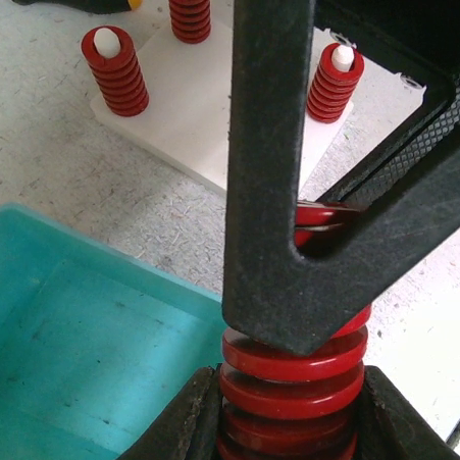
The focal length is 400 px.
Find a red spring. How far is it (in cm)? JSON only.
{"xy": [118, 77], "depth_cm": 24.5}
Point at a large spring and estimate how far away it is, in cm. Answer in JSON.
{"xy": [189, 14], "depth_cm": 28.4}
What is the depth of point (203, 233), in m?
0.285
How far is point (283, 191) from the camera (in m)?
0.060
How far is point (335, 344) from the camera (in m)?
0.079
